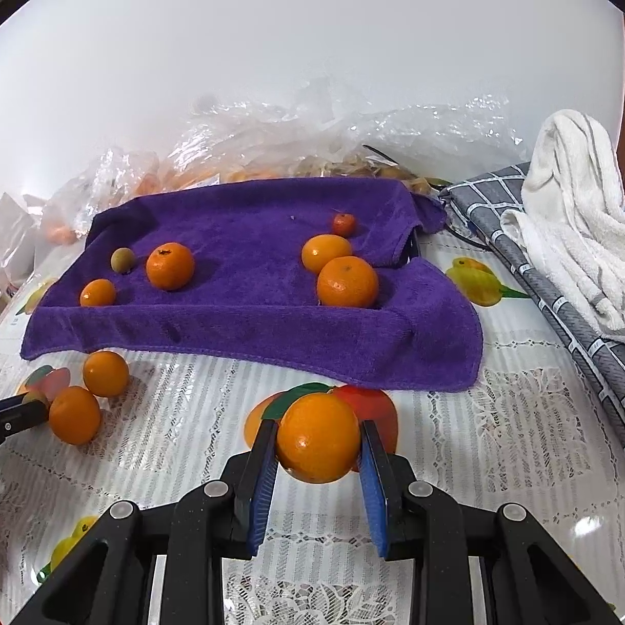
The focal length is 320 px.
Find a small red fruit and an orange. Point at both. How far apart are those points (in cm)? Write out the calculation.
Small red fruit: at (344, 223), depth ~ 26.3 cm
Orange: at (318, 434), depth ~ 9.9 cm
Gap across the image ~ 14.0 cm
Depth gap = 26.3 - 9.9 = 16.4 cm
Straight-line distance = sqrt(gap across the image**2 + depth gap**2) = sqrt(14.0**2 + 16.4**2) = 21.6 cm
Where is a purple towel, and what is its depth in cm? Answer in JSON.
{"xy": [230, 244], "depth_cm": 28.4}
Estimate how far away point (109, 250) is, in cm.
28.6
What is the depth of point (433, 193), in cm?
32.8
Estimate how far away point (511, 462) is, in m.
0.14
